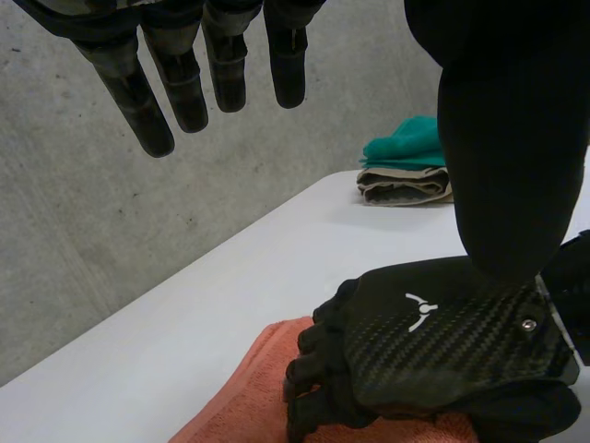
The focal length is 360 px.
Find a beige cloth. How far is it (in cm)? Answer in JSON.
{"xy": [383, 186], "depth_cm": 65.1}
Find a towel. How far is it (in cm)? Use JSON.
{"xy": [404, 174], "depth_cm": 59.5}
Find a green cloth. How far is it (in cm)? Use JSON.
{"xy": [412, 149], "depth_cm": 59.0}
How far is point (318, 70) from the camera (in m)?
0.97
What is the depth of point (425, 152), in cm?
58.3
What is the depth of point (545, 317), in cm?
15.0
